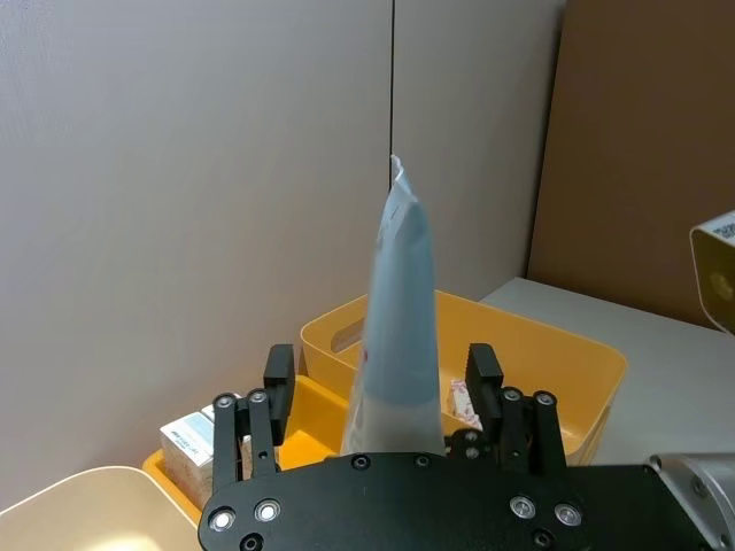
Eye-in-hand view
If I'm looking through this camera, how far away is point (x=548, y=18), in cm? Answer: Looks like 75.6 centimetres.
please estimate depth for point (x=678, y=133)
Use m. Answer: 0.715 metres from the camera.
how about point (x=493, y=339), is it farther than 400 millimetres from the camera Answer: yep
